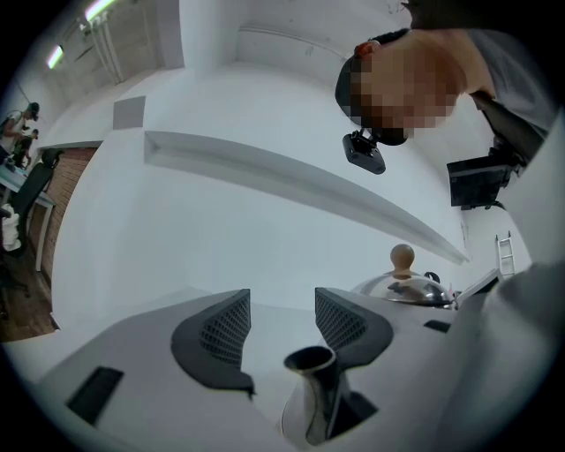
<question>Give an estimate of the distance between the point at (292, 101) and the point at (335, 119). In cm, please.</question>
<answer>38.3</answer>
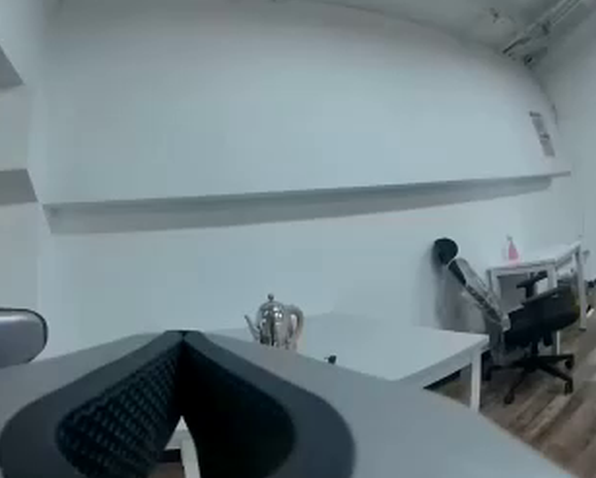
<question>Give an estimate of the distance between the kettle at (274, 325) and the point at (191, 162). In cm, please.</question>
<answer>95.4</answer>
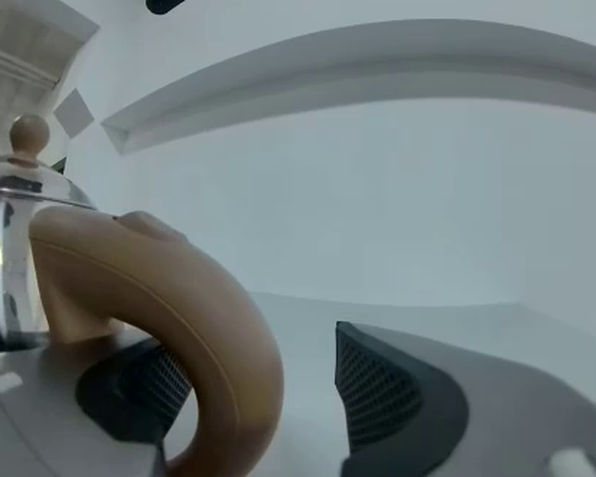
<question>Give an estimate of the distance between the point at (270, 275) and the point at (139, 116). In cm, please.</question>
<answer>96.4</answer>
